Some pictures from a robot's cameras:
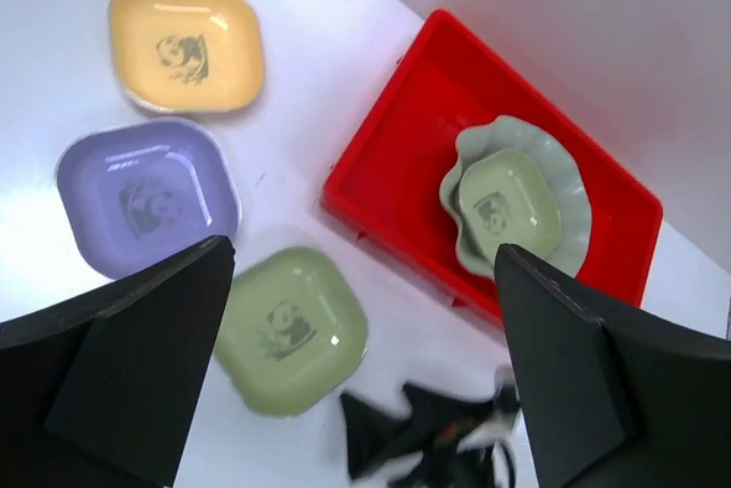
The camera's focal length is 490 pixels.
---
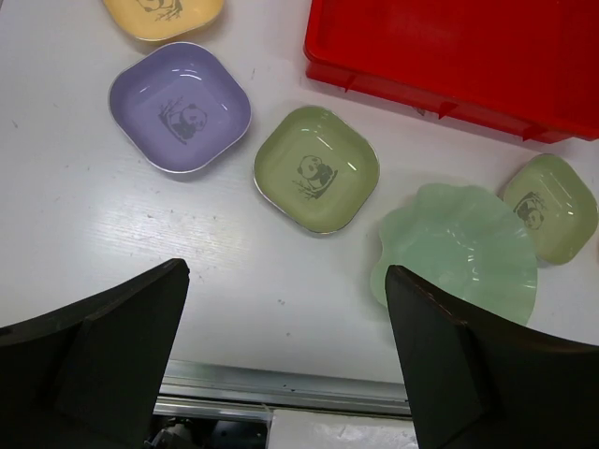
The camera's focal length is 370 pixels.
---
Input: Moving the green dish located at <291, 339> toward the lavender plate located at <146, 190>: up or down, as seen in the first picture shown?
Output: Up
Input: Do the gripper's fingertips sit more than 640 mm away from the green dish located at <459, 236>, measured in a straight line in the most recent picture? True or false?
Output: False
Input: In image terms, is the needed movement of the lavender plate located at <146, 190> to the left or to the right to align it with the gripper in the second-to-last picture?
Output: Right
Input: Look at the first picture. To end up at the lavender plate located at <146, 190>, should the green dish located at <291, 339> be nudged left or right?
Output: Left
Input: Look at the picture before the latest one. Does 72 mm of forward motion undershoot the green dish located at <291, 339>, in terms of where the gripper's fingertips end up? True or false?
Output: True
